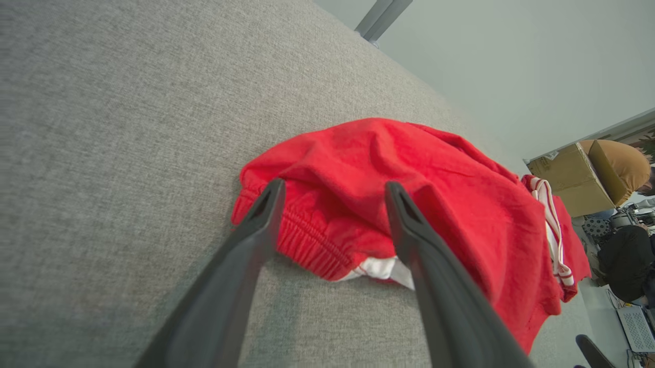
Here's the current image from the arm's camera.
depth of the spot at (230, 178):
13.0 cm.
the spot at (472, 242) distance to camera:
14.0 cm.
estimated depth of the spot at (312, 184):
13.0 cm.
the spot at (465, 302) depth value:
6.0 cm.
